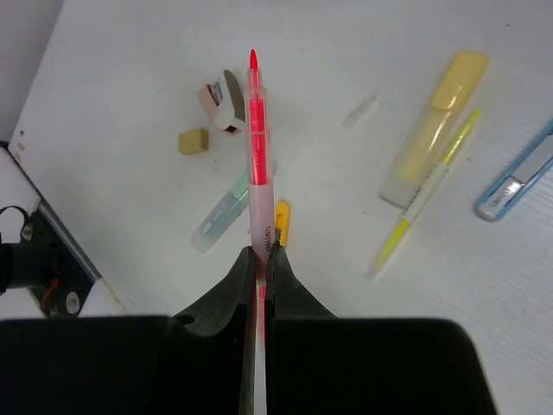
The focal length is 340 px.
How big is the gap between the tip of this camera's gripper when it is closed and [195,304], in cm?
6.5

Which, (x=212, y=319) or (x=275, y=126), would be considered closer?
(x=212, y=319)

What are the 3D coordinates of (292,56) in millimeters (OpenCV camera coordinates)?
(14, -146, 324)

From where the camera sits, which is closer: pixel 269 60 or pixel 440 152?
pixel 440 152

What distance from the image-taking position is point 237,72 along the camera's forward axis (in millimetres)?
358

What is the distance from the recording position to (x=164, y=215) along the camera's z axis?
394mm

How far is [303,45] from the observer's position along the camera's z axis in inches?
12.57

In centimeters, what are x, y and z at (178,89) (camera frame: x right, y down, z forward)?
(-11.8, -14.2, 40.2)

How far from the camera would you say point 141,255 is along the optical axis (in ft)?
1.341

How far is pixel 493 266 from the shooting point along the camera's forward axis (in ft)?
0.743

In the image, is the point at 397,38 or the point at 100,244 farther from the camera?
the point at 100,244

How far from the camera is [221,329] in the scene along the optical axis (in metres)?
0.060

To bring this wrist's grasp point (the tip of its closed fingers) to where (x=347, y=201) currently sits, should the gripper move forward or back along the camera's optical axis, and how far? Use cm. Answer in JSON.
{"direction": "forward", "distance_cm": 13.4}

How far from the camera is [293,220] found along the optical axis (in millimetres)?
308

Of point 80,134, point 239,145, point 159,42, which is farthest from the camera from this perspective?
point 80,134

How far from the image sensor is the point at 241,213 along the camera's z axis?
13.33 inches

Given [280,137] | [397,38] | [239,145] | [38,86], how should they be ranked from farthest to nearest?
[38,86] > [239,145] > [280,137] > [397,38]

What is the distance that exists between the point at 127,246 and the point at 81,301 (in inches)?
4.46

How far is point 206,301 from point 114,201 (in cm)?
41.0

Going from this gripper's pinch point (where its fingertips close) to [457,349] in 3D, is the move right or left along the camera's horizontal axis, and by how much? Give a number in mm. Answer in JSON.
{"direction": "right", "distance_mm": 22}

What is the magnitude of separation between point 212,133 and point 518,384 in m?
0.333

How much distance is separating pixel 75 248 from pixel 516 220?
1.682 feet

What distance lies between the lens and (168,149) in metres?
0.400

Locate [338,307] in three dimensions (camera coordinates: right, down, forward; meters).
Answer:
(0.049, 0.080, 0.279)

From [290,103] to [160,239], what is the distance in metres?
0.213

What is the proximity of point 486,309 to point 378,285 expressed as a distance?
0.240ft

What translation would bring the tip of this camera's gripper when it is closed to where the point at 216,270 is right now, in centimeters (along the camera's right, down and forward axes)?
(-5.7, 4.2, 19.9)
